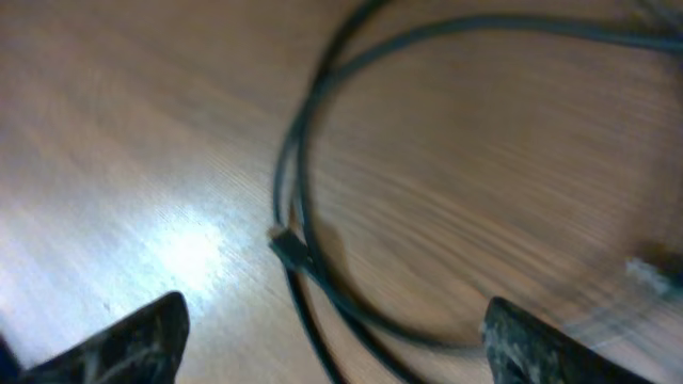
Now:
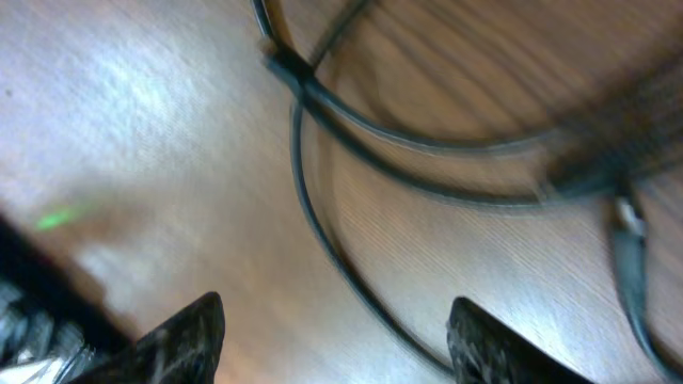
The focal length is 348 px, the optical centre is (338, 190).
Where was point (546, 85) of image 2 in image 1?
[638, 324]
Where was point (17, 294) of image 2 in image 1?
out of view
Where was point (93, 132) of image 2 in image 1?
hidden
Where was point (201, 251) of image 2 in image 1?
out of view
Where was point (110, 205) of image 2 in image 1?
out of view
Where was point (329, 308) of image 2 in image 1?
out of view
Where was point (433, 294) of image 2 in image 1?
out of view
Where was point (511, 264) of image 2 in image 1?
out of view
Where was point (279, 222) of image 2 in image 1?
out of view
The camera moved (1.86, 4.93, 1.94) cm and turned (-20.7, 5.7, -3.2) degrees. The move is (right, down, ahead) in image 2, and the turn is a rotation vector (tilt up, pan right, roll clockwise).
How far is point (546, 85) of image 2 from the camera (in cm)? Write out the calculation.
Match in image 1: (638, 324)
Lens distortion: small
With the camera's turn undone = (638, 324) rotated by (20.7, -5.7, 3.2) degrees = (561, 201)
Shift in y = 201 - 85 = 116 px
Pixels from centre = 201 - 190 = 11 px
Depth = (focal length · move down - pixels from centre · move ahead) / shift = (348 · 4.93 - 11 · 1.94) / 116 = (1715.64 - 21.34) / 116 = 1694.3 / 116 = 14.6 cm
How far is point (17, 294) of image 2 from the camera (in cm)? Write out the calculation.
Match in image 1: out of view, so can't triangulate
Depth by eye ≈ 30.2 cm
